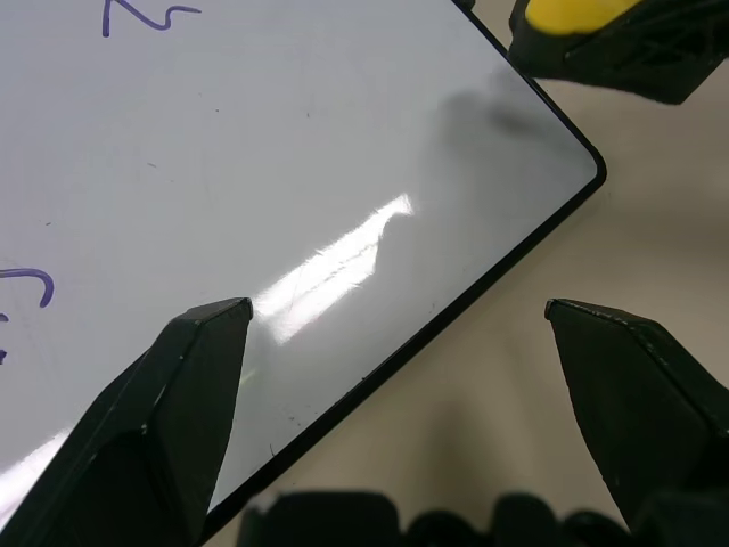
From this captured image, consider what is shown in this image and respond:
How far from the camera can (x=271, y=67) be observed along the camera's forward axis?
0.554 ft

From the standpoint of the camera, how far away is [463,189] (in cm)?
16.8

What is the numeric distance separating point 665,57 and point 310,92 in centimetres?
11.5

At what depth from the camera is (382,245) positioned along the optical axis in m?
0.151

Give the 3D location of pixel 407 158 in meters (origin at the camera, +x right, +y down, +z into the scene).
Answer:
(0.016, -0.044, 0.168)

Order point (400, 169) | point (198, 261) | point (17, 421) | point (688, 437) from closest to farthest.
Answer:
point (688, 437), point (17, 421), point (198, 261), point (400, 169)

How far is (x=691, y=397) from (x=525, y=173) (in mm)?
130

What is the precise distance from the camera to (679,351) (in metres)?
0.070

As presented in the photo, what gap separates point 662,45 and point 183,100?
149 millimetres

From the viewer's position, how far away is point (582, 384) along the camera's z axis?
0.295 feet

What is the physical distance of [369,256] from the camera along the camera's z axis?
0.489ft

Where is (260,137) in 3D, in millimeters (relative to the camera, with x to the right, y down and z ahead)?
(-36, -49, 157)

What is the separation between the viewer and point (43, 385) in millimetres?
114

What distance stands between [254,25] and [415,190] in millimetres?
92

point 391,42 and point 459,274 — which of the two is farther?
point 391,42

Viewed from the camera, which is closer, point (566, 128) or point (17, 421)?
point (17, 421)

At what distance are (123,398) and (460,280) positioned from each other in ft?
0.371

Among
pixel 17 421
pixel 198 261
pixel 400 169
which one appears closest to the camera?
pixel 17 421

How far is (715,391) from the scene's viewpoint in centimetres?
6.3

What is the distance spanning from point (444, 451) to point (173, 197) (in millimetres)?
113

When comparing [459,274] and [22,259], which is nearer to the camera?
[22,259]

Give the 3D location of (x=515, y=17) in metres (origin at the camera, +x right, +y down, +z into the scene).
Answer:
(0.050, -0.085, 0.146)

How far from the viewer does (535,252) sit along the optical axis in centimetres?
16.7
